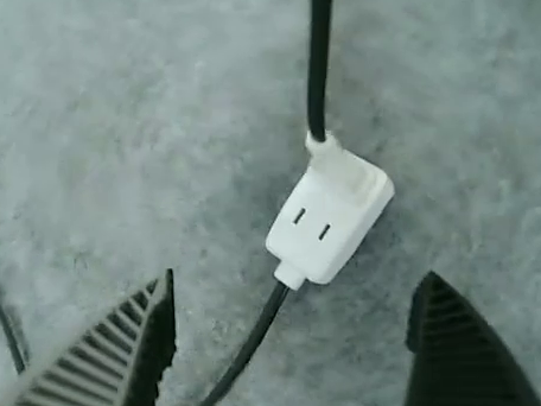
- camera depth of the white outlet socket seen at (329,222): 18.1 cm.
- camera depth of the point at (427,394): 8.8 cm.
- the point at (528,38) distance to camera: 18.9 cm.
